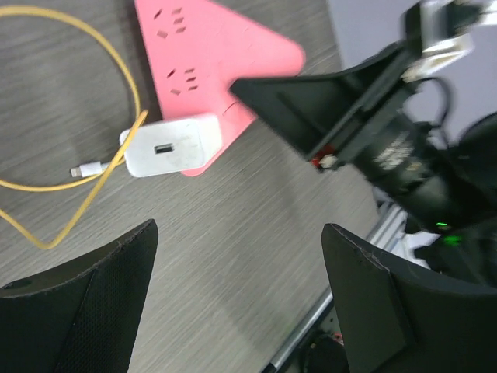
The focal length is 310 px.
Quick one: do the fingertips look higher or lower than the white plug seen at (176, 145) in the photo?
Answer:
Lower
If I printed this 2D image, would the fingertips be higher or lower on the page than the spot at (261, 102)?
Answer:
Lower
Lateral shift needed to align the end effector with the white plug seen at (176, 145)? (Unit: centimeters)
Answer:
Left: 4.1 centimeters
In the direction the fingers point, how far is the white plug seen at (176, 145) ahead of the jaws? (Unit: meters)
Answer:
0.060 meters
